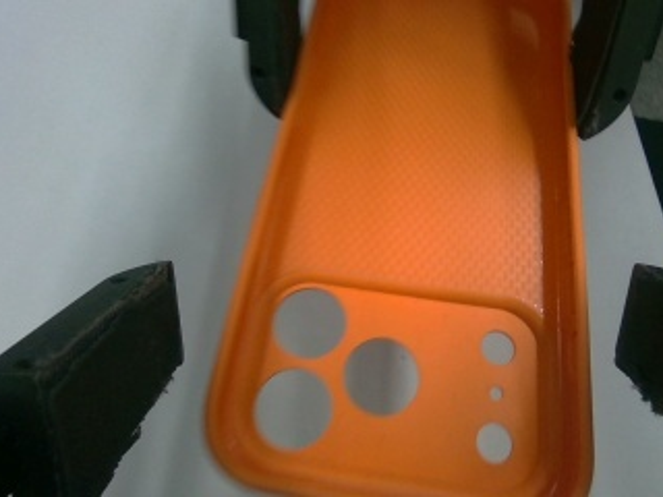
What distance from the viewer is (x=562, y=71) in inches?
4.68

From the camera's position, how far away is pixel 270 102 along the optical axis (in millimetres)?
123

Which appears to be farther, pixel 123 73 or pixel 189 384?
pixel 123 73

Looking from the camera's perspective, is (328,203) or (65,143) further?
(65,143)

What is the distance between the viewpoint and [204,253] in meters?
0.213

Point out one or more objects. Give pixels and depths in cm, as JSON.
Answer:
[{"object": "case", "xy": [417, 174], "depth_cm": 12.0}]

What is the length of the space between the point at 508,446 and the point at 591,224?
16.0 centimetres

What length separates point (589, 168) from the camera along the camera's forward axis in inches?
8.87

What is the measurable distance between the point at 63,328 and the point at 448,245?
82 mm

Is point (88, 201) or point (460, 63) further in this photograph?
point (88, 201)

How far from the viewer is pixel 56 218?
22.3 cm

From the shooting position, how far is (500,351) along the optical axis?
0.324ft

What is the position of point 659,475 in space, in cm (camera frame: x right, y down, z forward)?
(13.0, 9.0, 16.9)

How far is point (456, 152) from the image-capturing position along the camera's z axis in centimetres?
12.2

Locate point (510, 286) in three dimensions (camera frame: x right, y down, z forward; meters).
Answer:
(0.043, 0.009, 0.104)

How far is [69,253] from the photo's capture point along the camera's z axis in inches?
8.48

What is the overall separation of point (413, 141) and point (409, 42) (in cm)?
3.7

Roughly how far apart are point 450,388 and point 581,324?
30 mm
